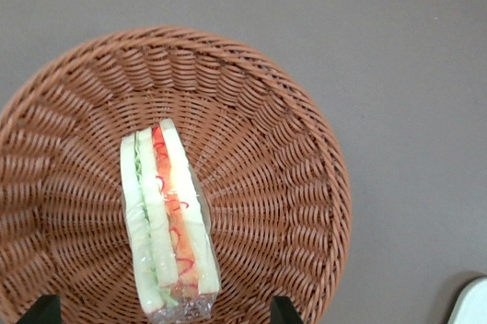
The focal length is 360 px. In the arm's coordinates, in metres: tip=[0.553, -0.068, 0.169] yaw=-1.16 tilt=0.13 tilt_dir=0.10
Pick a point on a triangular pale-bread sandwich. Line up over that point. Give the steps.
Triangular pale-bread sandwich: pixel (168, 225)
Where the gripper would land: (170, 278)
Offset right in the image ≈ 0.000 m
Offset up in the image ≈ 0.027 m
Image right, in the arm's axes = (cos(yaw), sin(yaw)) = (cos(-1.16), sin(-1.16)) = (0.399, -0.917)
Image up, in the arm's axes = (-sin(yaw), cos(yaw)) = (0.917, 0.399)
Move = offset right × image right + offset up × image up = 0.000 × (0.399, -0.917) + 0.027 × (0.917, 0.399) = (0.025, 0.011) m
Target = tip + move = (0.553, -0.068) + (0.025, 0.011) = (0.578, -0.057) m
Distance to move = √(0.025² + 0.011²) = 0.027 m
Lined up to begin with (within 0.02 m)? 0.027 ≥ 0.02, so no
